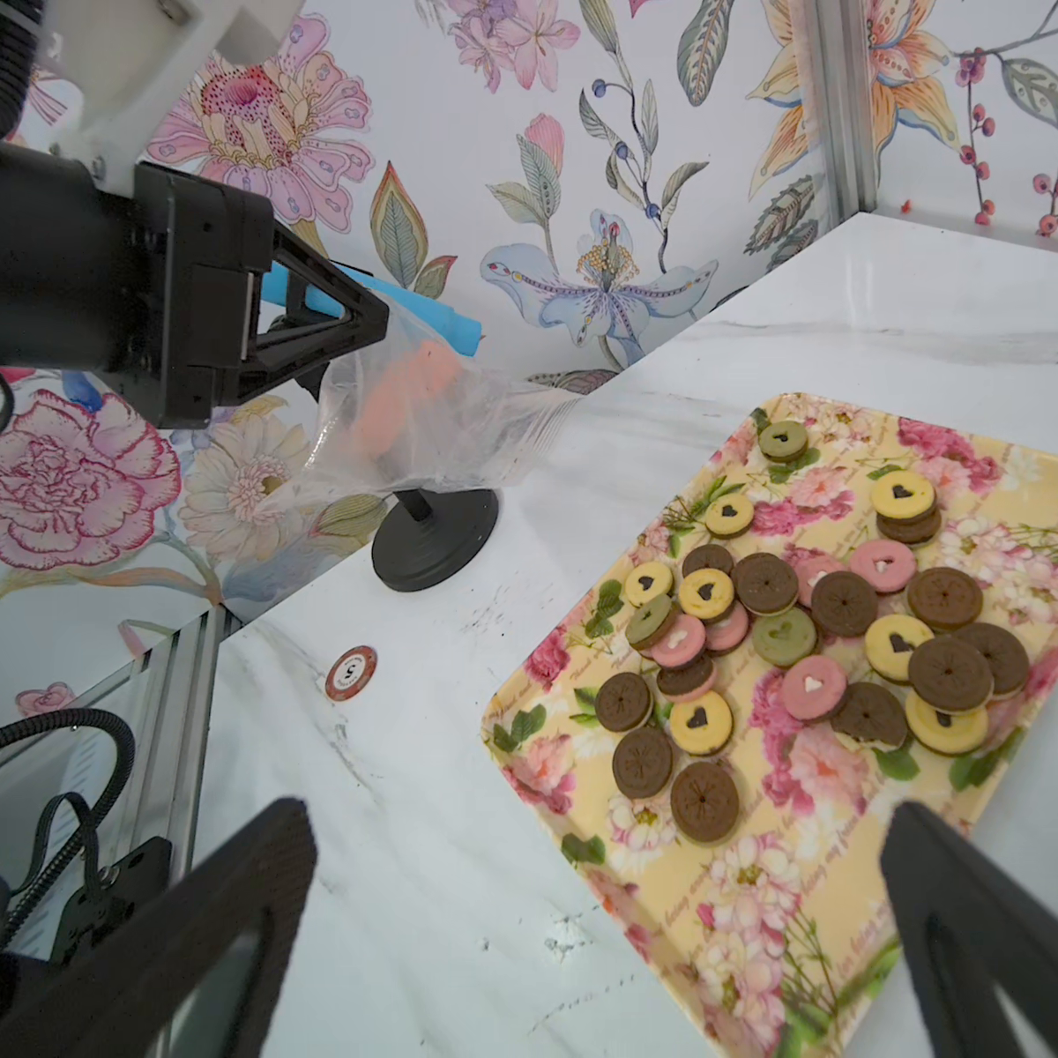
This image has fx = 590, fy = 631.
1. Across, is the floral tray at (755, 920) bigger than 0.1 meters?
yes
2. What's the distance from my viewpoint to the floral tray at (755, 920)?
0.234 meters
